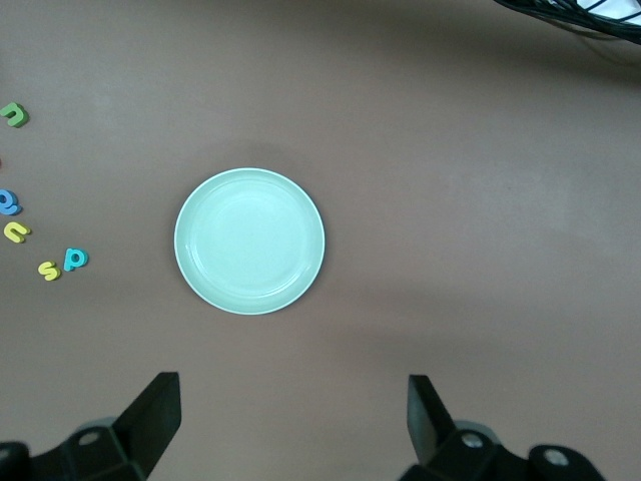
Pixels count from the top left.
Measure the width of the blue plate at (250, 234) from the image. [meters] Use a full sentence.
The breadth of the blue plate at (250, 234) is about 0.199 meters.
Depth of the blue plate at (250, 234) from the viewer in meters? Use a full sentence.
The camera's distance to the blue plate at (250, 234) comes out to 0.538 meters.
